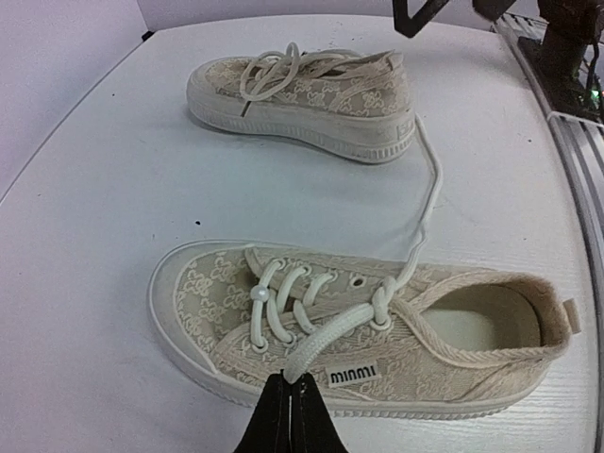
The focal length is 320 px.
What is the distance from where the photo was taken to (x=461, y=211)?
0.769 feet

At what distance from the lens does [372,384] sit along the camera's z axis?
0.127 meters

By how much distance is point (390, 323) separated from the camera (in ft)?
0.405

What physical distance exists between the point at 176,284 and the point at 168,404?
8.8 cm

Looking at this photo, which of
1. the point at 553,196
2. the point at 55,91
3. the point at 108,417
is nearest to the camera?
the point at 108,417

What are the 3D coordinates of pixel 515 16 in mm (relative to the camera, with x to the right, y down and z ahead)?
(424, -390, 425)

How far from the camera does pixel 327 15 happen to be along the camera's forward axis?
49.1cm

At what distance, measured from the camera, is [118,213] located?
286mm

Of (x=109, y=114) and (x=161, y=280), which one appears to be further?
(x=109, y=114)

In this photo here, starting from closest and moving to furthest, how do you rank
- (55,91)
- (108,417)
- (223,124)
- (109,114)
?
(108,417) < (223,124) < (109,114) < (55,91)

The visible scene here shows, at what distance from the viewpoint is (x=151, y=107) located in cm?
39.1

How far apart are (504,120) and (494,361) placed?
28.8cm

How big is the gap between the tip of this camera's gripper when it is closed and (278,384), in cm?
1.4

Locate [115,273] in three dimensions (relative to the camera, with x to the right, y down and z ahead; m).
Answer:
(-0.154, 0.045, 0.246)

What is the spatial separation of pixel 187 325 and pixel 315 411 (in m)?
0.113

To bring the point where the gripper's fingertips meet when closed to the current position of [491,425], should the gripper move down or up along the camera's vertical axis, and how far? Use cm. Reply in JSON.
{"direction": "down", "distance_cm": 7.5}

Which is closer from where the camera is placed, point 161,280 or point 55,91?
point 161,280

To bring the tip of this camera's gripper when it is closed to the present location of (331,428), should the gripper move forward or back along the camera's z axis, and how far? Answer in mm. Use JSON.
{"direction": "back", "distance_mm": 32}

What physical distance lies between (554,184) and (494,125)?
0.298ft

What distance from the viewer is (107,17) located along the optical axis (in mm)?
500

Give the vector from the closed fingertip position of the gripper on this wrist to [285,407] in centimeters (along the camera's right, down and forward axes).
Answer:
(-0.2, -0.5, -2.1)

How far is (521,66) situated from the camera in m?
0.347

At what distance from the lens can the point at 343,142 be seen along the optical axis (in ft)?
0.876

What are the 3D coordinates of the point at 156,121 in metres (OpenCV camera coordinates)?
(-0.173, -0.125, 0.367)

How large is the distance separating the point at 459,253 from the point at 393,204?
0.065m

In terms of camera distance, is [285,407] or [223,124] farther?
[223,124]

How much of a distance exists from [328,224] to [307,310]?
4.28 inches
